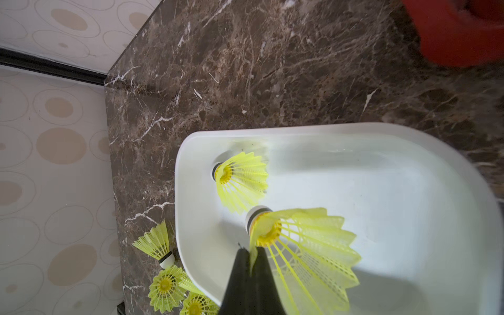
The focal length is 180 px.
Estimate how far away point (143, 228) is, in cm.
43.9
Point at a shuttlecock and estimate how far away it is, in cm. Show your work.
Pixel: (153, 244)
Edges: (147, 232), (171, 265)
Size in the image = sqrt((171 - 147)^2 + (265 - 232)^2) = 41 px
True size ≈ 7.7 cm
Distance = focal length * true size / size in the image = 180 * 7.7 / 41 = 33.8 cm
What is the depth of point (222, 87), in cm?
25.2
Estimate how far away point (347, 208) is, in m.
0.16
